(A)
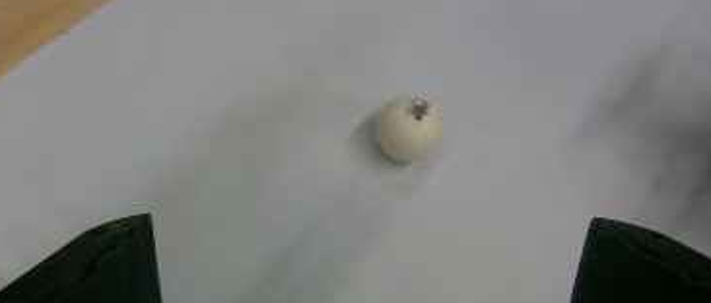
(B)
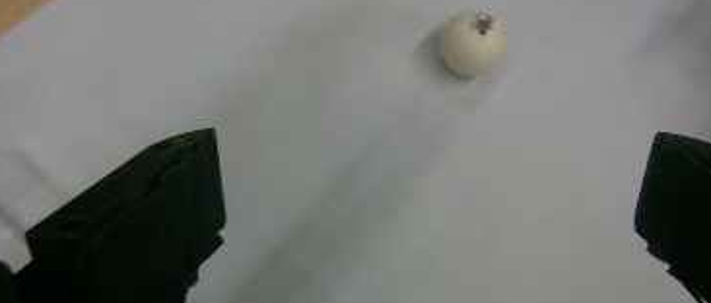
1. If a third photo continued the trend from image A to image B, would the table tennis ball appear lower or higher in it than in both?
higher
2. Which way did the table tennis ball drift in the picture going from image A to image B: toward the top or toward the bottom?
toward the top
